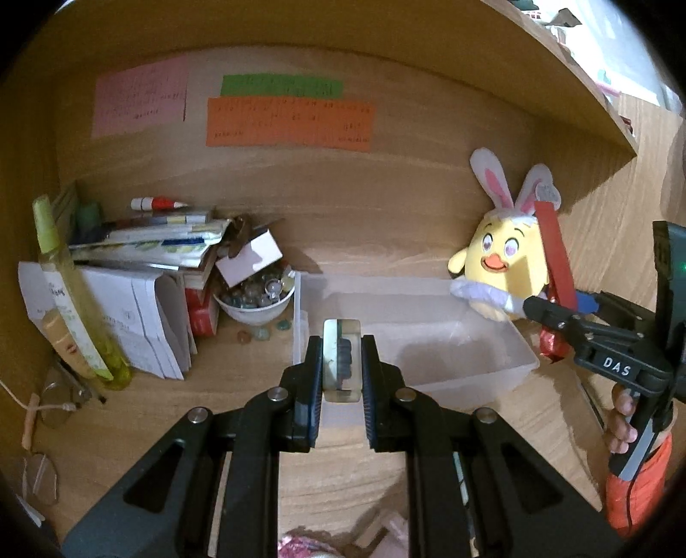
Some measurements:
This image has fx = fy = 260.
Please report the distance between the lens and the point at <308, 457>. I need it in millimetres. Estimated at 200 millimetres.
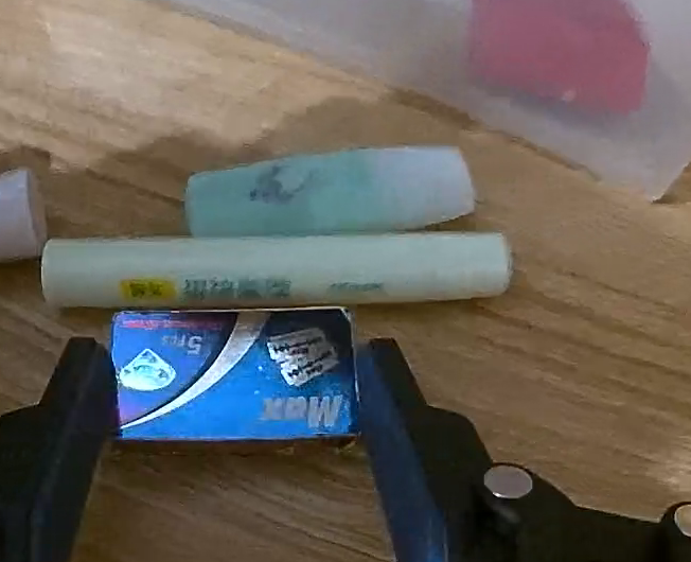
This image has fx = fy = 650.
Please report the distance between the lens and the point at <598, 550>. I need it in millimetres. Estimated at 75 millimetres.
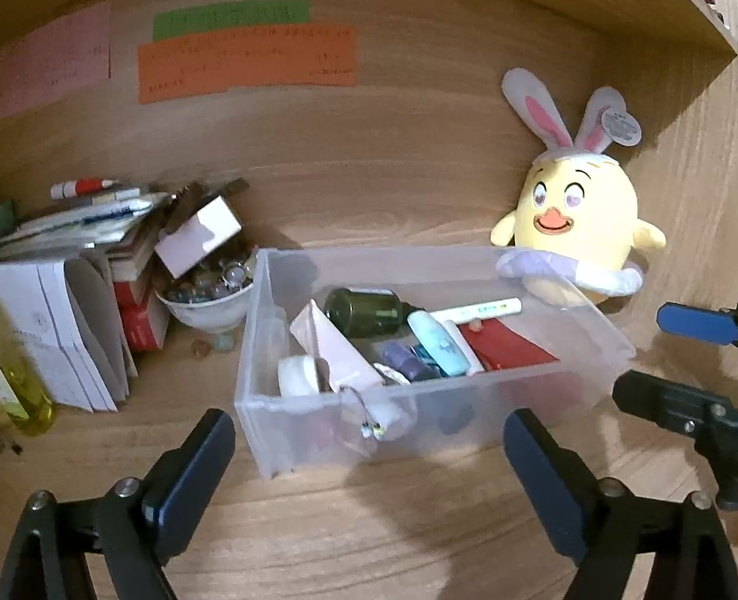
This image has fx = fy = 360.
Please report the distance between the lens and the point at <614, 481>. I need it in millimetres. Estimated at 64 millimetres.
